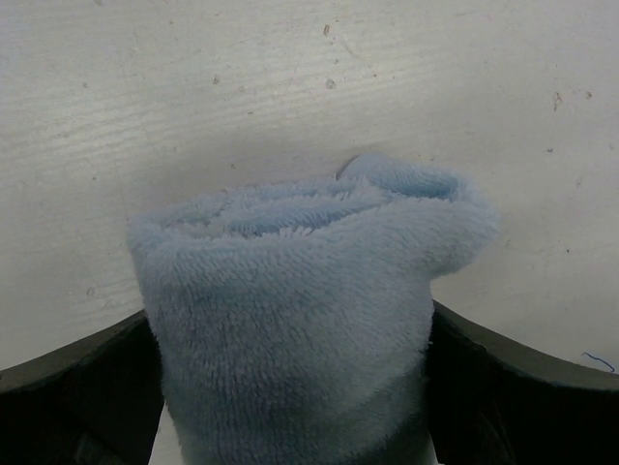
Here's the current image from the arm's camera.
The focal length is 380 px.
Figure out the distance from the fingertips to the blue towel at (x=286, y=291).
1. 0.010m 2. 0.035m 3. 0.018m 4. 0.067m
4. 0.067m
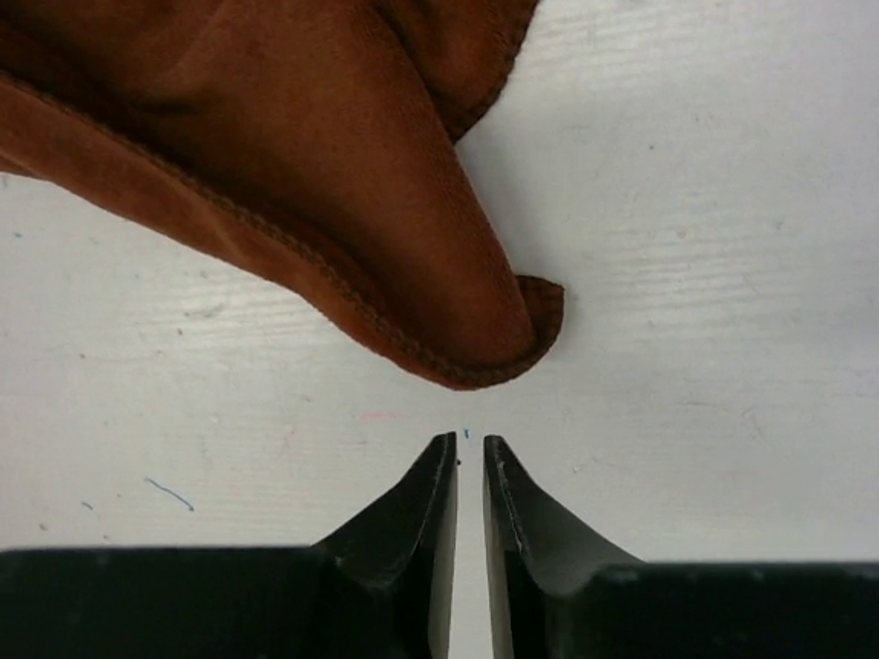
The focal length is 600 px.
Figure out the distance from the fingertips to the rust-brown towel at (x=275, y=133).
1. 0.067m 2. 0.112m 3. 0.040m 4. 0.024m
2. 0.112m
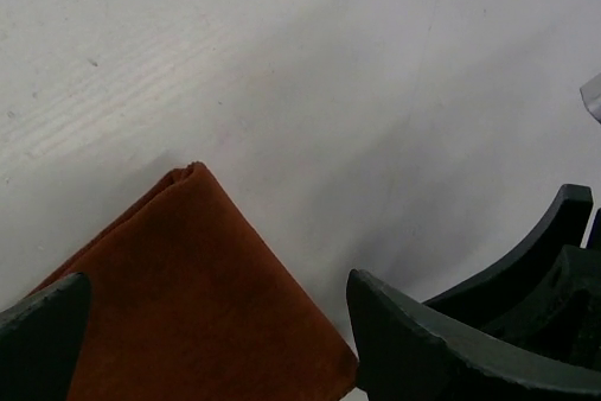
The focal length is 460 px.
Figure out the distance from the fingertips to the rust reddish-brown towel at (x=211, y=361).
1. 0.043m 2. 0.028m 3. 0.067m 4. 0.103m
4. 0.103m
